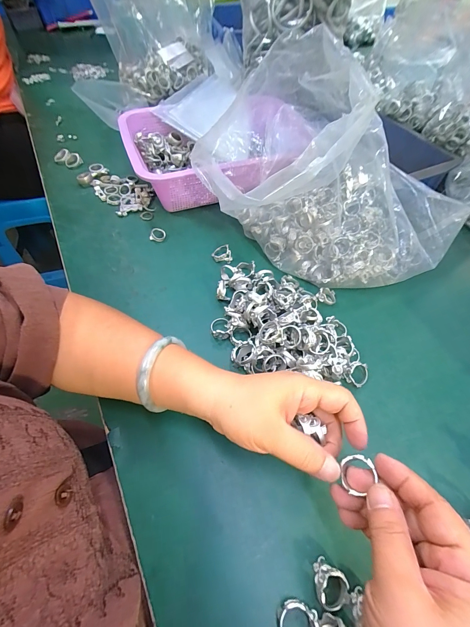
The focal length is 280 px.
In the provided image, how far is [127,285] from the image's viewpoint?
0.375 metres

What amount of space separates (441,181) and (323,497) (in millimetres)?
513

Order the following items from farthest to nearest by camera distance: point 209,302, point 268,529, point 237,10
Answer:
point 237,10 > point 209,302 > point 268,529

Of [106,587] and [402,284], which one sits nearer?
[106,587]

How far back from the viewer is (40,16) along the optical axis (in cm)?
79.8

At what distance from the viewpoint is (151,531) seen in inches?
9.16

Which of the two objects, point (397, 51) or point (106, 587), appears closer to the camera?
point (106, 587)

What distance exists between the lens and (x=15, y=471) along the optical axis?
0.538ft

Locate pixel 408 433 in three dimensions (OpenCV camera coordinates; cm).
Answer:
(17.5, 12.1, 28.3)

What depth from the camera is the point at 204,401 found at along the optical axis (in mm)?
215

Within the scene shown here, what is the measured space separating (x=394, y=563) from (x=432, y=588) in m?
0.019

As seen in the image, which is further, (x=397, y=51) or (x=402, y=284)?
(x=397, y=51)

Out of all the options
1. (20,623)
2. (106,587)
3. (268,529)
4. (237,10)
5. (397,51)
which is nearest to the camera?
(20,623)

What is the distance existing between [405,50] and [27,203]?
3.395 feet

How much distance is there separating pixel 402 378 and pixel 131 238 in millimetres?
404

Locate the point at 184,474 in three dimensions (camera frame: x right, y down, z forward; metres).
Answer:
(-0.046, 0.147, 0.258)

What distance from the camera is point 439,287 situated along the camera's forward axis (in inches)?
15.45

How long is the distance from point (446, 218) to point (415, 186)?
0.068 meters

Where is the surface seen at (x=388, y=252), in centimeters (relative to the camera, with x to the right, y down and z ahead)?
(20.3, -8.0, 37.2)

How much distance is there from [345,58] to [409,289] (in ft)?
0.919

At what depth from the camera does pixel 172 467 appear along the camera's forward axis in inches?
10.22

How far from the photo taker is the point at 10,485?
0.157m

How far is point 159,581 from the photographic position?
21.6 cm
